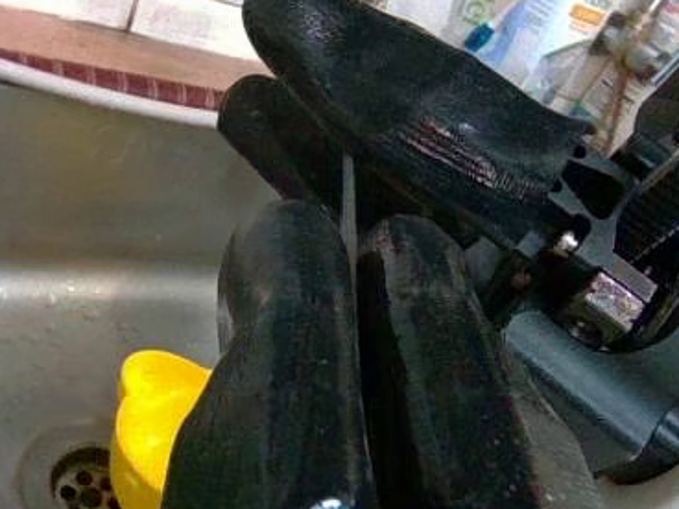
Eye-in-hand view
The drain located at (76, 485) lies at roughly 39 cm from the camera.
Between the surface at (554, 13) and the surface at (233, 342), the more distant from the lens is the surface at (554, 13).
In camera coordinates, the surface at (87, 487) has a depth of 39 cm.
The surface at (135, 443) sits 36 cm from the camera.
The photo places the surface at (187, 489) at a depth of 6 cm.
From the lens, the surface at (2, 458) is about 38 cm away.
